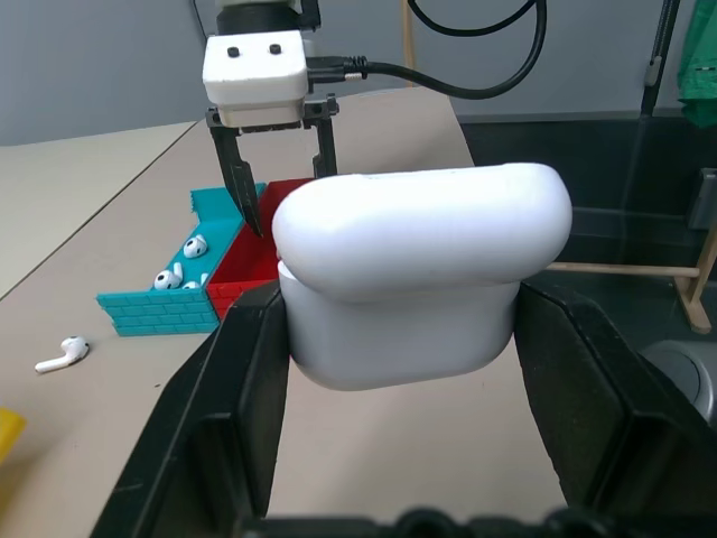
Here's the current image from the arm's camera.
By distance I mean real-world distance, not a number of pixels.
* **measured distance point (590, 405) to point (409, 456):** 13.4 centimetres.
* **point (681, 270) distance from viewpoint:** 116.1 centimetres.
* **point (590, 405) camera distance:** 6.6 centimetres.
* **point (409, 456) depth from viewpoint:** 18.6 centimetres.
* **depth reading for point (133, 216):** 44.3 centimetres.
